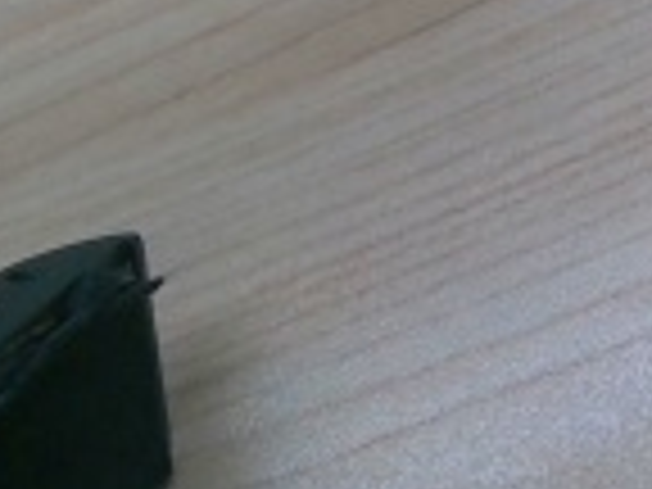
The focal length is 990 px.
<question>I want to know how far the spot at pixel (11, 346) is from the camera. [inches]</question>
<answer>I'd estimate 3 in.</answer>
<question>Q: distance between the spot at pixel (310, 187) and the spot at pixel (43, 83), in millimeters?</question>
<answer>That's roughly 36 mm.</answer>
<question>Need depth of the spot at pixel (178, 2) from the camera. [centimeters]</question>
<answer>Approximately 13 cm.</answer>
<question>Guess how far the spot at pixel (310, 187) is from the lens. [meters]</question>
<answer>That's 0.11 m.</answer>
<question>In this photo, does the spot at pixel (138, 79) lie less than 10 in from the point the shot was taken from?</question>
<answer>yep</answer>
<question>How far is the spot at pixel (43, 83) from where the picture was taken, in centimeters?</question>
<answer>About 13 cm.</answer>
